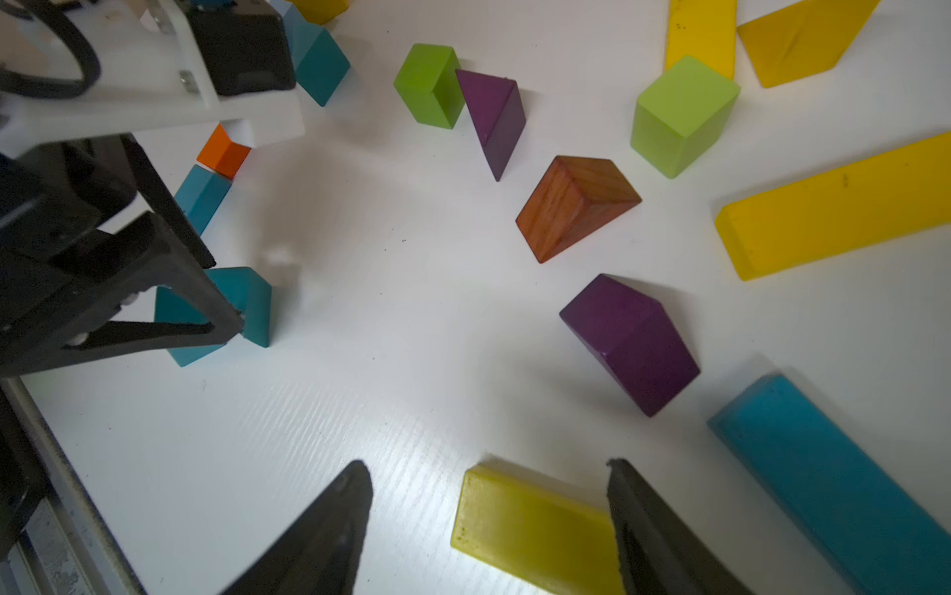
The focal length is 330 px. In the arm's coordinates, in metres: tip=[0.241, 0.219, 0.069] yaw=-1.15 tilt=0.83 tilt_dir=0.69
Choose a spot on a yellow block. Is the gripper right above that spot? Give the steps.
Yellow block: pixel (777, 221)
Where the gripper would land: (523, 455)
Gap right in the image ≈ 0.110 m
Gap up in the image ≈ 0.088 m
Image right, in the arm's axes = (cos(yaw), sin(yaw)) = (cos(-1.15), sin(-1.15)) = (0.408, -0.913)
Image up, in the arm's axes = (-sin(yaw), cos(yaw)) = (0.913, 0.408)
Move = gap right · image right + gap up · image up = 0.110 · (0.408, -0.913) + 0.088 · (0.913, 0.408) = (0.125, -0.065) m
Target = tip + move = (0.241, 0.219) + (0.125, -0.065) = (0.366, 0.154) m
Distance to move = √(0.125² + (-0.065)²) = 0.141 m
Lined up (within 0.02 m)? 0.141 ≥ 0.02, so no
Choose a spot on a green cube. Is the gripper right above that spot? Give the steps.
Green cube: pixel (685, 106)
Where the gripper would land: (523, 455)
Gap right in the image ≈ 0.081 m
Gap up in the image ≈ 0.136 m
Image right, in the arm's axes = (cos(yaw), sin(yaw)) = (cos(-1.15), sin(-1.15)) = (0.408, -0.913)
Image up, in the arm's axes = (-sin(yaw), cos(yaw)) = (0.913, 0.408)
Move = gap right · image right + gap up · image up = 0.081 · (0.408, -0.913) + 0.136 · (0.913, 0.408) = (0.157, -0.018) m
Target = tip + move = (0.241, 0.219) + (0.157, -0.018) = (0.398, 0.201) m
Distance to move = √(0.157² + (-0.018)²) = 0.158 m
Lined up (within 0.02 m)? 0.158 ≥ 0.02, so no
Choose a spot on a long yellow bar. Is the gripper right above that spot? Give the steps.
Long yellow bar: pixel (701, 28)
Where the gripper would land: (523, 455)
Gap right in the image ≈ 0.101 m
Gap up in the image ≈ 0.192 m
Image right, in the arm's axes = (cos(yaw), sin(yaw)) = (cos(-1.15), sin(-1.15)) = (0.408, -0.913)
Image up, in the arm's axes = (-sin(yaw), cos(yaw)) = (0.913, 0.408)
Move = gap right · image right + gap up · image up = 0.101 · (0.408, -0.913) + 0.192 · (0.913, 0.408) = (0.217, -0.014) m
Target = tip + move = (0.241, 0.219) + (0.217, -0.014) = (0.458, 0.205) m
Distance to move = √(0.217² + (-0.014)²) = 0.217 m
Lined up (within 0.02 m)? 0.217 ≥ 0.02, so no
